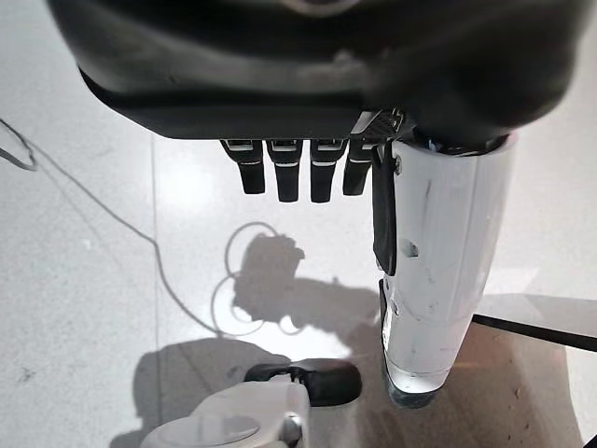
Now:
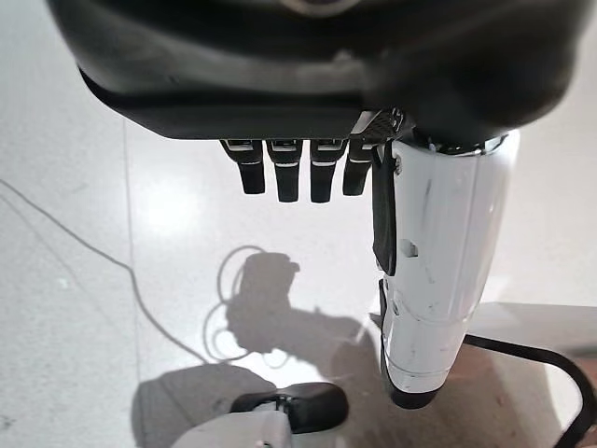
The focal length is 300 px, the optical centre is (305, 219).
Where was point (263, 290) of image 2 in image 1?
[282, 265]
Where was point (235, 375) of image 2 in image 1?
[248, 346]
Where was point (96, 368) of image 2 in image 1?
[116, 328]
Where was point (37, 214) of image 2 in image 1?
[63, 175]
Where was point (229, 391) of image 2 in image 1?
[243, 360]
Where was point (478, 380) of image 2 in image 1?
[495, 370]
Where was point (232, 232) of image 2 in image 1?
[254, 205]
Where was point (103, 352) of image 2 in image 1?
[123, 313]
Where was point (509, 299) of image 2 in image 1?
[534, 291]
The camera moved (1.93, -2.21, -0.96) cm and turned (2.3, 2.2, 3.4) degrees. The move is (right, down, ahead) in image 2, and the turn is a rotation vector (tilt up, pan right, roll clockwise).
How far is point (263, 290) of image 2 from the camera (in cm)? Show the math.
Match in image 1: (282, 265)
Lens distortion: small
With the camera's turn undone = (282, 265) rotated by (-2.3, -2.2, -3.4) degrees = (273, 279)
Disparity in y = 279 − 290 = -11 px
Pixels from centre = 279 − 219 = 60 px
Depth = (focal length × move down − pixels from centre × move ahead) / disparity = (300 × (-2.21) − 60 × (-0.96)) / (-11) = (-663 − (-57.6)) / (-11) = -605.4 / (-11) = 55.0 cm
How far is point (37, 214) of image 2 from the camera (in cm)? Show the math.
Match in image 1: (63, 175)
Lens distortion: small
With the camera's turn undone = (63, 175) rotated by (-2.3, -2.2, -3.4) degrees = (43, 201)
Disparity in y = 201 − 214 = -13 px
Pixels from centre = 201 − 219 = -18 px
Depth = (focal length × move down − pixels from centre × move ahead) / disparity = (300 × (-2.21) − (-18) × (-0.96)) / (-13) = (-663 − 17.28) / (-13) = -680.28 / (-13) = 52.3 cm
